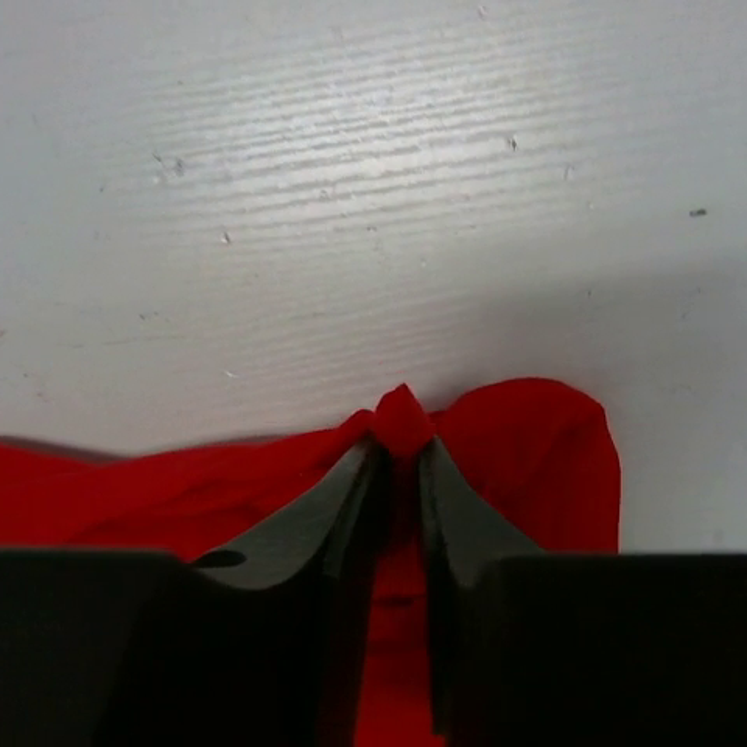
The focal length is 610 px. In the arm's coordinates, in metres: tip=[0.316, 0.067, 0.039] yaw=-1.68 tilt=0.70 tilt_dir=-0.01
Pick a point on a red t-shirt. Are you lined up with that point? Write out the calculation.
Red t-shirt: at (536, 452)
Spot straight below the gripper: (403, 443)
Gap right in the image: about 0.035 m
Gap up in the image: about -0.005 m
Image right, in the arm's axes = (cos(yaw), sin(yaw)) = (cos(-1.68), sin(-1.68)) = (-0.109, -0.994)
Image up, in the arm's axes = (-sin(yaw), cos(yaw)) = (0.994, -0.109)
Move = gap right * image right + gap up * image up = 0.035 * (-0.109, -0.994) + (-0.005) * (0.994, -0.109) = (-0.009, -0.034) m
Goal = tip + move = (0.316, 0.067) + (-0.009, -0.034) = (0.307, 0.033) m
Length of the move = sqrt((-0.009)^2 + (-0.034)^2) = 0.035 m
Lined up (within 0.02 m)? 0.035 >= 0.02, so no
